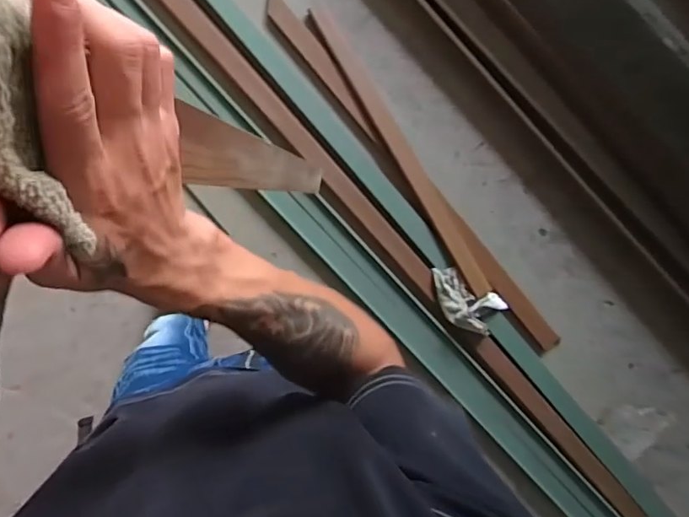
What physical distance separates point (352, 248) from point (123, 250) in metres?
1.18

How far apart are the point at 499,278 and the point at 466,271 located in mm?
90

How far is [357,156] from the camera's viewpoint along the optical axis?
4.622 feet

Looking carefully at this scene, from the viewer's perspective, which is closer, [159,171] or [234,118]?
[159,171]

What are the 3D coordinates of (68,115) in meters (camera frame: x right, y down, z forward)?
(-0.104, -0.054, 0.189)

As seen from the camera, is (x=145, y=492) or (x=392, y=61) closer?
(x=145, y=492)

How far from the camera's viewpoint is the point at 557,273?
1.51 metres

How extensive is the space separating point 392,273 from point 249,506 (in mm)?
1145

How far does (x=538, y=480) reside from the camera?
4.768 feet

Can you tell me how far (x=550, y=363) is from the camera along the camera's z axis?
1.60 metres

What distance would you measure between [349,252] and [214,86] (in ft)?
1.93

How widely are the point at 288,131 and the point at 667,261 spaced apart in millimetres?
1201

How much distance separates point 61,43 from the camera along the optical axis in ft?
0.57

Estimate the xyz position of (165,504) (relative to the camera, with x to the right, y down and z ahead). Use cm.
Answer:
(-10.5, 14.4, 29.7)

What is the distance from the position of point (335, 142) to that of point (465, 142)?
14.06 inches

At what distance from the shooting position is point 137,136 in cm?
22.9

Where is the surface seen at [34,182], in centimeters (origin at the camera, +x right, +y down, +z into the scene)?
(-11.6, -2.8, 18.6)

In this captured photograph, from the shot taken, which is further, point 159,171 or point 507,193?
point 507,193

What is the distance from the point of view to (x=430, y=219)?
4.582 feet

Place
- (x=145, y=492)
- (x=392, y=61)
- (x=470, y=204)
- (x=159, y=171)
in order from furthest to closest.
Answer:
(x=470, y=204) → (x=392, y=61) → (x=145, y=492) → (x=159, y=171)

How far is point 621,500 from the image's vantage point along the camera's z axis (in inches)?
56.93

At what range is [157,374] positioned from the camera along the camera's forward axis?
70.3cm

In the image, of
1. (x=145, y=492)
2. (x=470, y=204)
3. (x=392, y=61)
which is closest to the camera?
(x=145, y=492)
